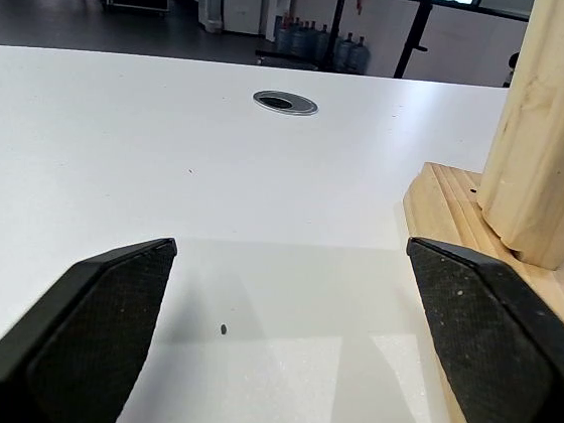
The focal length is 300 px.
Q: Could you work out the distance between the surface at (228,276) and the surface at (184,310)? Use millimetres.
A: The surface at (228,276) and the surface at (184,310) are 20 mm apart.
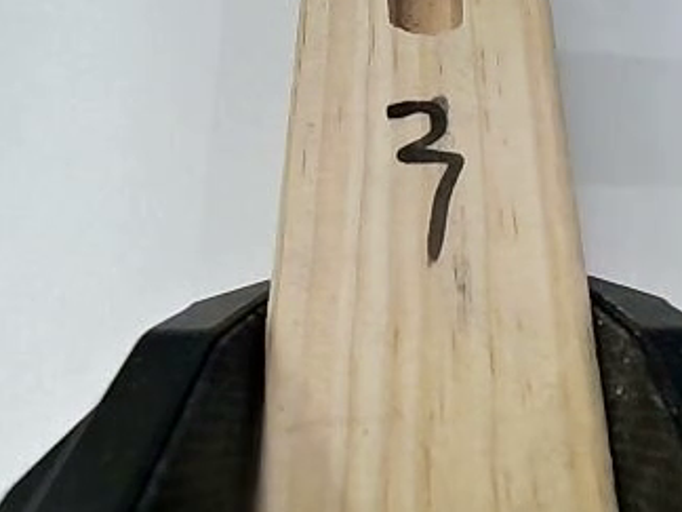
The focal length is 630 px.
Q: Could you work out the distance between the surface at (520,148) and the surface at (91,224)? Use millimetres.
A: The surface at (520,148) and the surface at (91,224) are 96 mm apart.
